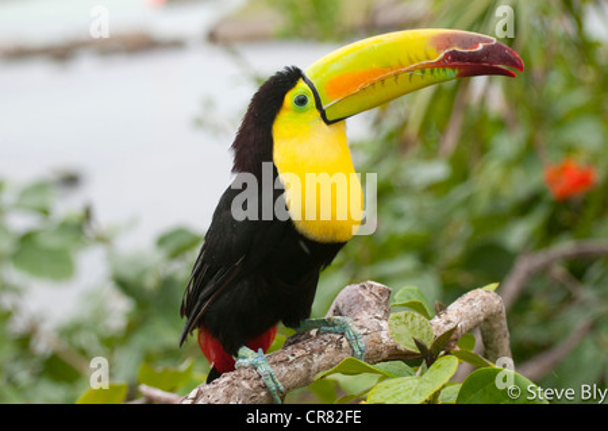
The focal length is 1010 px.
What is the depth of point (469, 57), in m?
0.658
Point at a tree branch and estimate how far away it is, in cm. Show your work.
Position in the image: (338, 349)
Endpoints: (181, 400), (500, 303)
Size in the image = √((500 - 181)² + (400 - 303)²) = 333 px
True size ≈ 22.4 cm
Depth = focal length · true size / size in the image = 1010 · 22.4 / 333 = 67.9 cm
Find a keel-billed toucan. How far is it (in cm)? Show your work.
Position in the image: (296, 149)
Endpoints: (199, 343), (412, 30)
Size in the image = √((412 - 199)² + (343 - 30)²) = 379 px
True size ≈ 25.1 cm
Depth = focal length · true size / size in the image = 1010 · 25.1 / 379 = 66.9 cm
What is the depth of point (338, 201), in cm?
63.4
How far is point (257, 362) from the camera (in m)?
0.658
